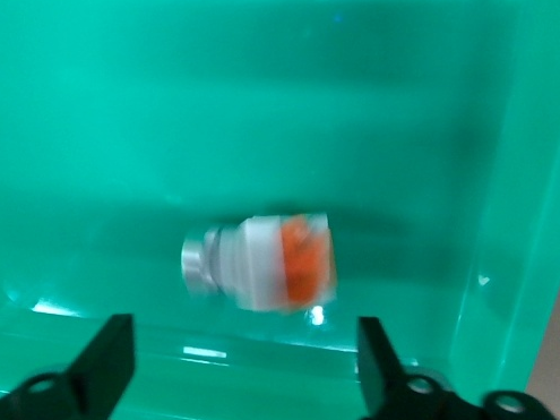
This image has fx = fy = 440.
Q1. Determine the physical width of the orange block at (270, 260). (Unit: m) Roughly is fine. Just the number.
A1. 0.04

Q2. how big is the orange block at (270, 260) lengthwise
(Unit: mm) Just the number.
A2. 79

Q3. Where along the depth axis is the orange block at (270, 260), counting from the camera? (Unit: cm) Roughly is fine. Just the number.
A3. 20

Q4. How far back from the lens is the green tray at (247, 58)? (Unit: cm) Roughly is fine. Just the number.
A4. 18

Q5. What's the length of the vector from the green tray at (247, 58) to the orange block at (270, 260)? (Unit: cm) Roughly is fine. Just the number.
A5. 9

